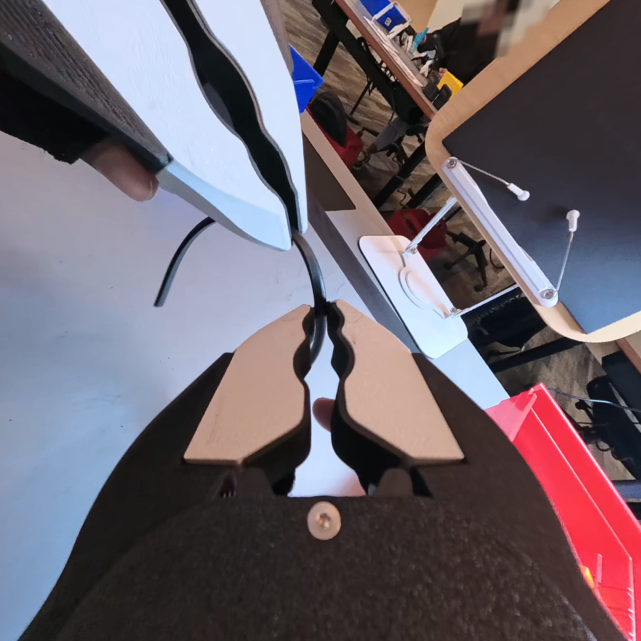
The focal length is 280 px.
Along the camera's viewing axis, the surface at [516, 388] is 201.4cm out.
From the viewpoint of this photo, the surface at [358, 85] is 348.2cm away.
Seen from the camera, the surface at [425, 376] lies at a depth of 8.4cm.
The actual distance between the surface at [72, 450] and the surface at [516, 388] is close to 247.2cm.
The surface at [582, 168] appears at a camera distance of 29.7cm.
